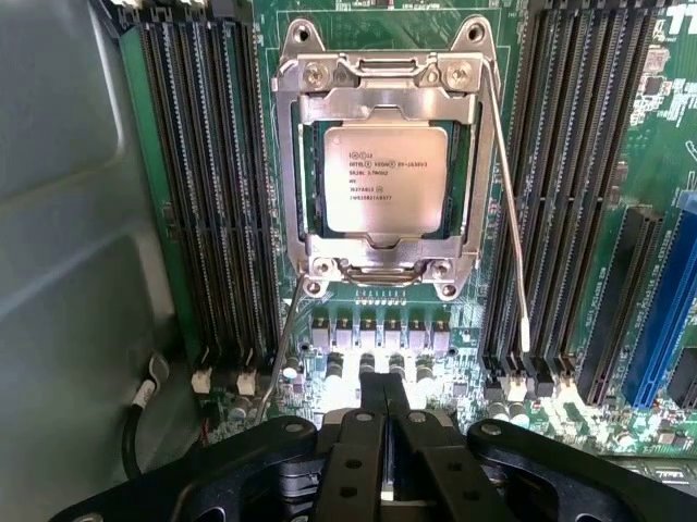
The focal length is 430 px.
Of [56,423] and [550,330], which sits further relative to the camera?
[550,330]

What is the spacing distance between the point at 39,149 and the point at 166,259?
2.79 inches

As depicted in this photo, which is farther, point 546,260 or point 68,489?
point 546,260

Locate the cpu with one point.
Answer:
(383, 177)

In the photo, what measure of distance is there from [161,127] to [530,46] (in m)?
0.128

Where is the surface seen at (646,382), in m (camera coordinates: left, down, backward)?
(-0.127, 0.050, -0.181)

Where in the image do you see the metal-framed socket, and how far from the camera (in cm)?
(381, 82), 13.9 cm

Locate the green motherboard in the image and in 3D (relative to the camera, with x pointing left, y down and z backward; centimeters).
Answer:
(419, 327), at (-3.0, 2.6, -18.1)

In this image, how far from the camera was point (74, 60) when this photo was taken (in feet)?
0.419

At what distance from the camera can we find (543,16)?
5.05 inches

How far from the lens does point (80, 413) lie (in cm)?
13.9

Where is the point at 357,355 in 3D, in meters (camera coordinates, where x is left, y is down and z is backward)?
(-0.004, 0.040, -0.194)

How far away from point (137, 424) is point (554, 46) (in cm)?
20.1

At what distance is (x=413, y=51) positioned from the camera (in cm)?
13.9

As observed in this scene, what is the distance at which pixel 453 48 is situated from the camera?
138mm

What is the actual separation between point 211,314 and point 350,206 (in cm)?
8.2

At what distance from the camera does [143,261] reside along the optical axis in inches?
6.71

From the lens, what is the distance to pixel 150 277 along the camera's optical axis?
0.580 feet

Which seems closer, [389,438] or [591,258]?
[389,438]

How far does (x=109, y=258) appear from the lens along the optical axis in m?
0.149
